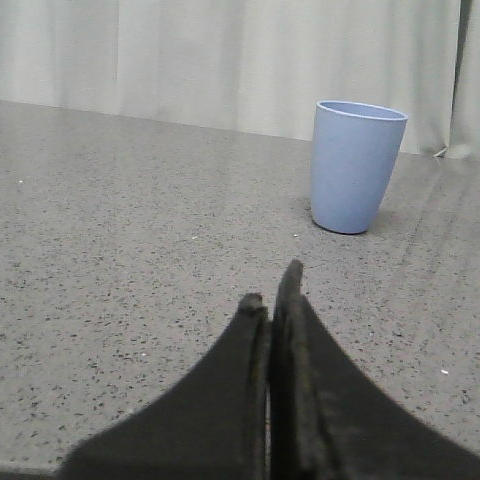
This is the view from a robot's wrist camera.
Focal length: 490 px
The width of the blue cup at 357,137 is 0.068 m.
